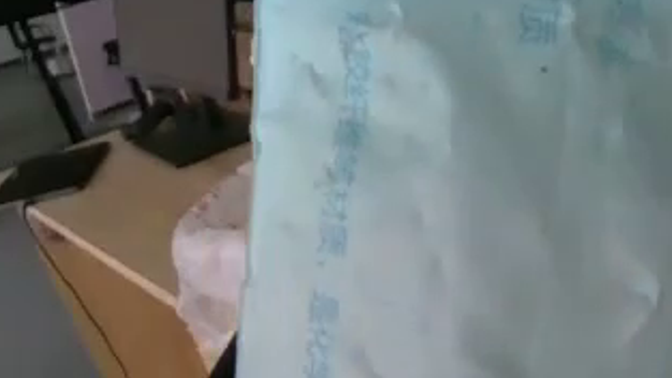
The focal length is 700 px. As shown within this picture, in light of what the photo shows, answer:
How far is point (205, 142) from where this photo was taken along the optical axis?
1.240 metres

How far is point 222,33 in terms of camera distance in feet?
3.454

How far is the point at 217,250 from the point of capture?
593 mm

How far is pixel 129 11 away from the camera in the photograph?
1402mm

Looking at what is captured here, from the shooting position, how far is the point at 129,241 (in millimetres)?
941

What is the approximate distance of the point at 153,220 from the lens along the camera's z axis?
98.8cm

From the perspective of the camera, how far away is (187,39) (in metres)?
1.175

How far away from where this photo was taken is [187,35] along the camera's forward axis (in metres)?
1.172

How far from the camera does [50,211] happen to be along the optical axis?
1.146m
